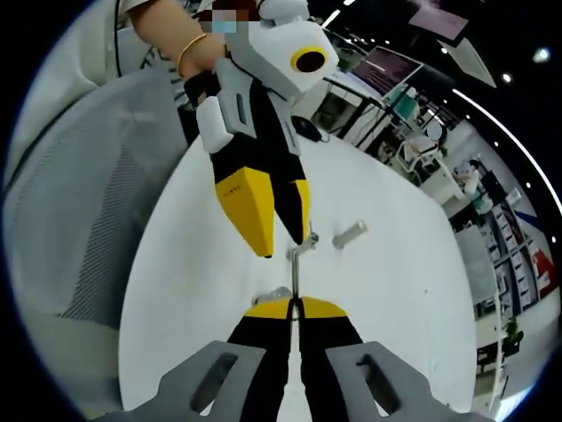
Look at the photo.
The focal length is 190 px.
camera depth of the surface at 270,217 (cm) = 9.9
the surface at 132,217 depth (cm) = 21.1
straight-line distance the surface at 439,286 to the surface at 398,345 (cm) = 30.5
